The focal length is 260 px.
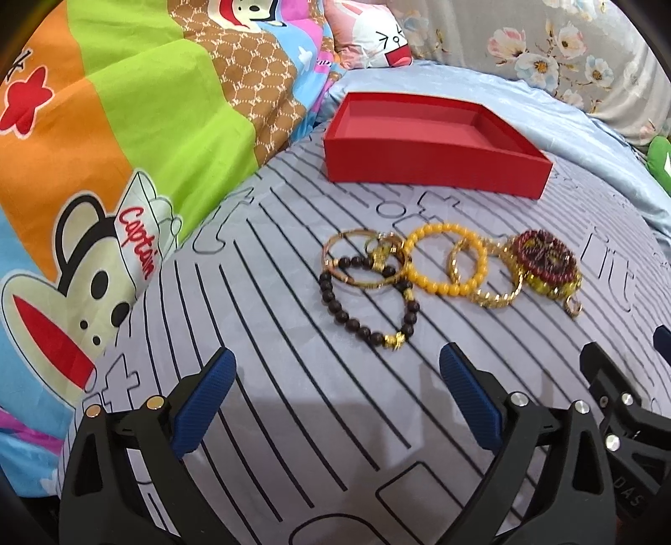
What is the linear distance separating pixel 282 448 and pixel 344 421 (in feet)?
0.114

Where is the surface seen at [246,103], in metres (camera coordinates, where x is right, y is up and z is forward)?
(-0.113, 0.217, 0.265)

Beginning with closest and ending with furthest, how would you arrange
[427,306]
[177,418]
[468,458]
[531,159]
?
[177,418]
[468,458]
[427,306]
[531,159]

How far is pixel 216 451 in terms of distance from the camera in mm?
103

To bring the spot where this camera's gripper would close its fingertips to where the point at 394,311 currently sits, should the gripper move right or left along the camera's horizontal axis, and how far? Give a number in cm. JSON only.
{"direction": "right", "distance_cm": 3.6}

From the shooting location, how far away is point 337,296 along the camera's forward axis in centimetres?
16.4

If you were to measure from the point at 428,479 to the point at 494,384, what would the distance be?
0.063 metres

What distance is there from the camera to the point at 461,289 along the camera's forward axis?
153 mm

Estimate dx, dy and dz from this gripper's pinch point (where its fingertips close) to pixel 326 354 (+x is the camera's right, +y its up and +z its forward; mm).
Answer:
(-5, -11, 9)

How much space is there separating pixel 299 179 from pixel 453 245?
16.8cm

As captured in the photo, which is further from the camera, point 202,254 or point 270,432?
point 202,254

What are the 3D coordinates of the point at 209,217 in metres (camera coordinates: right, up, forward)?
(-0.128, 0.056, 0.235)

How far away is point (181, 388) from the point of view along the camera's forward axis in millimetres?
74

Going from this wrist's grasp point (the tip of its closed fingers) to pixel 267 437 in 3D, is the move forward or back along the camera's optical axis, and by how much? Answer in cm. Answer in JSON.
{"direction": "back", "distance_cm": 2.0}

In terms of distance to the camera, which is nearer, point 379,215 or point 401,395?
point 401,395

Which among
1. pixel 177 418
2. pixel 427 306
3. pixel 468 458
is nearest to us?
pixel 177 418

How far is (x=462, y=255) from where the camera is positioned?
0.176m

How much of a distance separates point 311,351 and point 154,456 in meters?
0.106

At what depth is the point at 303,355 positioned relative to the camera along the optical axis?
0.459 ft

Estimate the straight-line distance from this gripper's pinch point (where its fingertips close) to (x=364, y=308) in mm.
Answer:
34

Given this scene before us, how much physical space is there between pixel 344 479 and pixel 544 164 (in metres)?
0.309

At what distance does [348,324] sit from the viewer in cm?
14.7

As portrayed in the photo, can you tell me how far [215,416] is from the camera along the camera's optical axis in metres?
0.117

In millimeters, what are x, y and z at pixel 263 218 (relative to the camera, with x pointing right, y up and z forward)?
(-63, 48, 218)

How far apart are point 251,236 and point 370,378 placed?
14.5 centimetres

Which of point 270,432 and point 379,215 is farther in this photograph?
point 379,215

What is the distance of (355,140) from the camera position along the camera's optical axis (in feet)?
0.688
